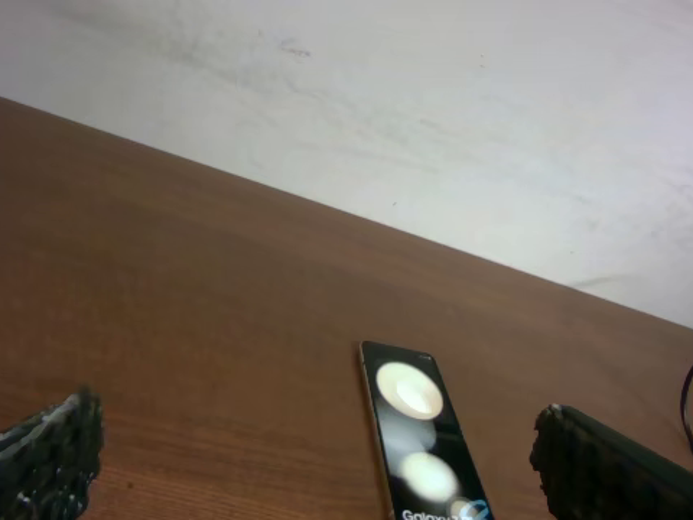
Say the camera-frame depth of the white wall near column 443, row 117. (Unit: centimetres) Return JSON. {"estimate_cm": 57.4}
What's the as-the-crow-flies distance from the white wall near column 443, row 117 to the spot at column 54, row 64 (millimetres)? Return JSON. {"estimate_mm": 466}
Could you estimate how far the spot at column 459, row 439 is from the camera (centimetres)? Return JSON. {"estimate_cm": 34.7}
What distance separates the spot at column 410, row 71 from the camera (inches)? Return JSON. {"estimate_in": 21.5}
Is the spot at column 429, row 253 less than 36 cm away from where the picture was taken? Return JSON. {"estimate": false}
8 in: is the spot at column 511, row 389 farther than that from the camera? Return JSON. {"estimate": true}
